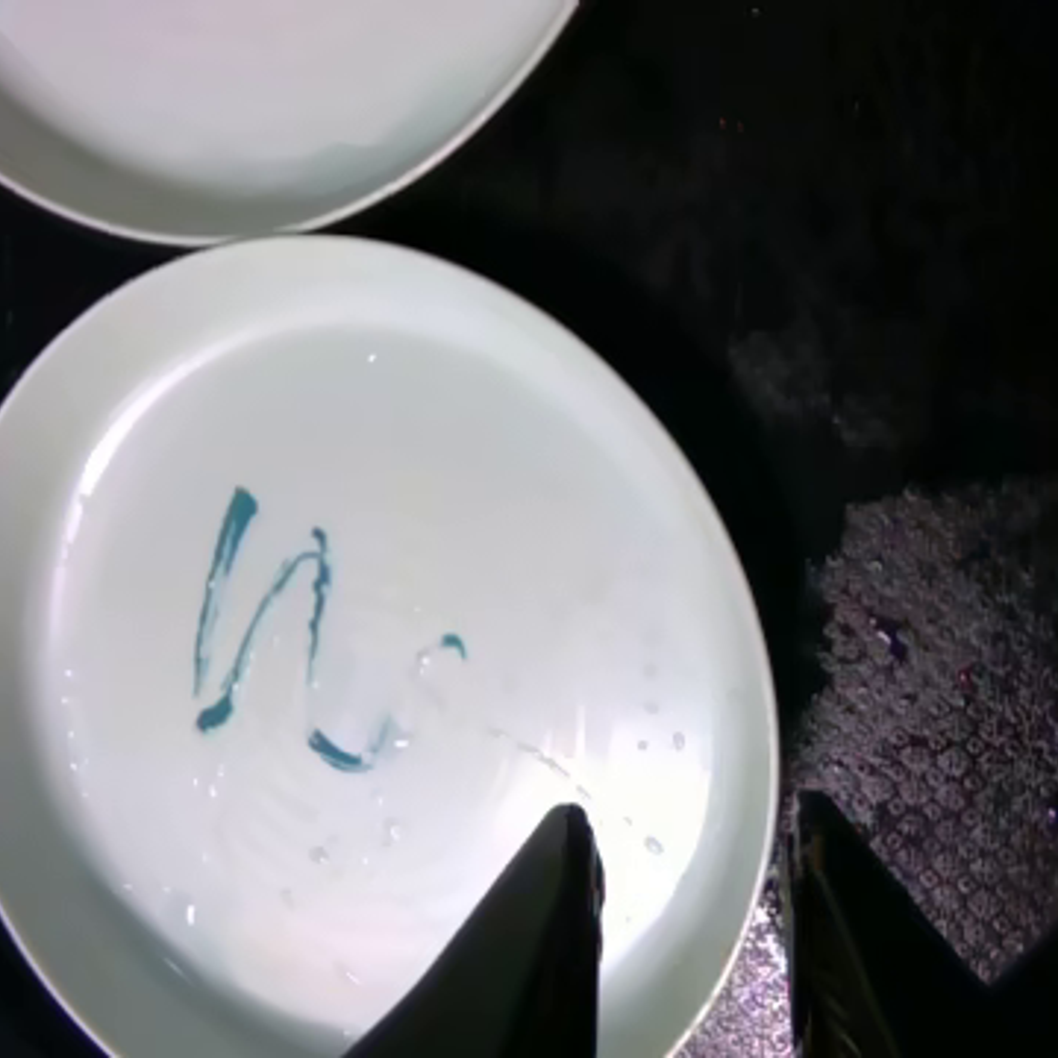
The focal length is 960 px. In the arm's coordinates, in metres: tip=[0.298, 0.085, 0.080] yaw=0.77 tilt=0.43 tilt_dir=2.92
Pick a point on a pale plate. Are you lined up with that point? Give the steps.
Pale plate: pixel (315, 439)
Going straight down, the gripper lands at: (770, 695)
Offset right in the image ~ -0.093 m
Offset up in the image ~ 0.045 m
Image right, in the arm's axes = (cos(yaw), sin(yaw)) = (cos(0.77), sin(0.77)) = (0.718, 0.696)
Image up, in the arm's axes = (-sin(yaw), cos(yaw)) = (-0.696, 0.718)
Move = offset right * image right + offset up * image up = -0.093 * (0.718, 0.696) + 0.045 * (-0.696, 0.718) = (-0.098, -0.032) m
New position = tip + move = (0.298, 0.085) + (-0.098, -0.032) = (0.200, 0.053) m
Length of the move = sqrt((-0.098)**2 + (-0.032)**2) = 0.103 m
Lined up (within 0.02 m)? 0.103 >= 0.02, so no
